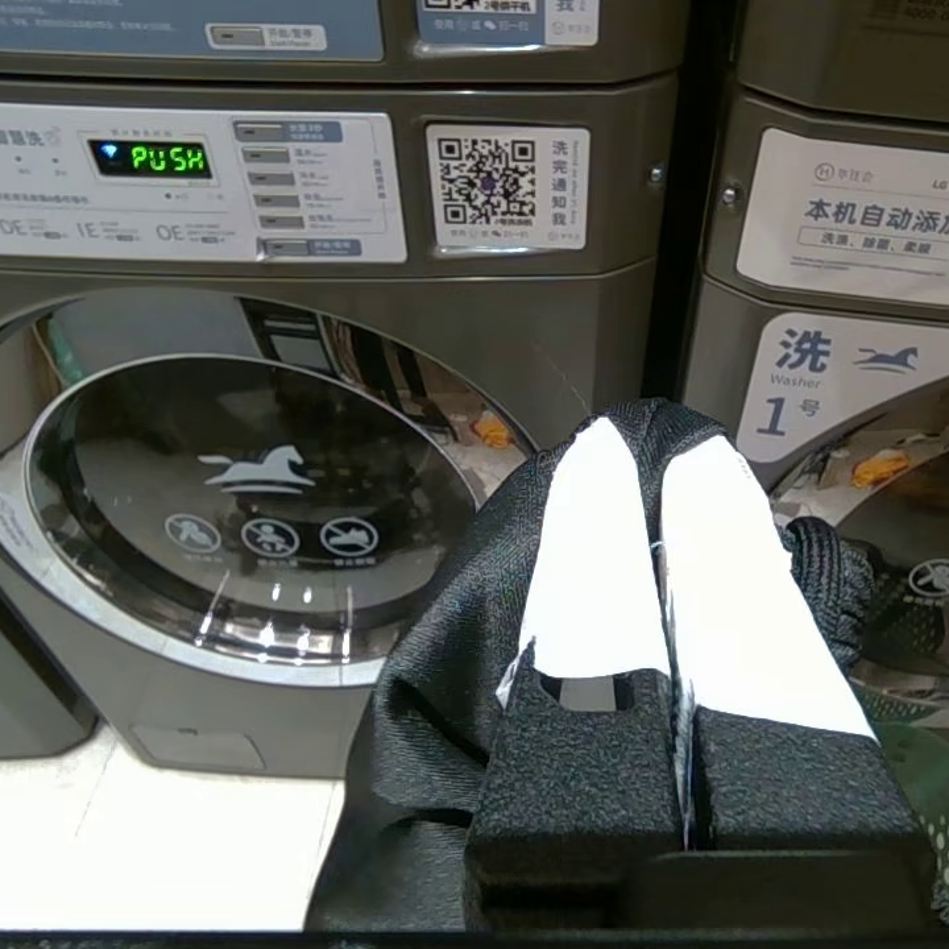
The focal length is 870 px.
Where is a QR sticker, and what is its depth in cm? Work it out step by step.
Location: (509, 169)
Endpoints: (434, 186), (587, 188)
Size in the image = √((587 - 434)² + (188 - 186)²) = 153 px
Physical size ≈ 9.7 cm
Depth = focal length × physical size / size in the image = 870 × 9.7 / 153 = 55.2 cm
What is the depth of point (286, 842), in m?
1.16
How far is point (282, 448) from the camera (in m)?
0.74
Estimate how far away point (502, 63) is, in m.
0.49
